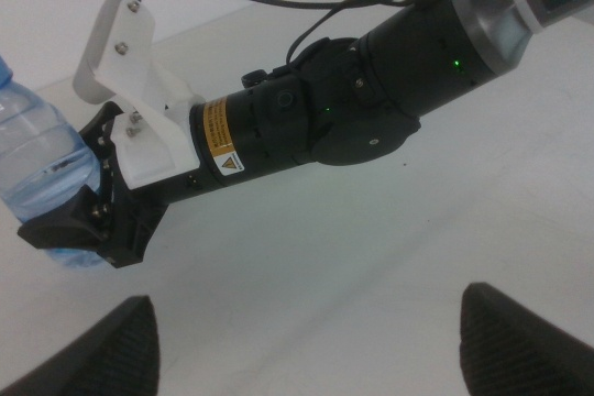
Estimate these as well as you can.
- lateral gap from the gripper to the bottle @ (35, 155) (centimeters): left: 16.4
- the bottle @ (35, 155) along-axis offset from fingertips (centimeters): 19.3
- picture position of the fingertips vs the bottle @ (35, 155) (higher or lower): lower
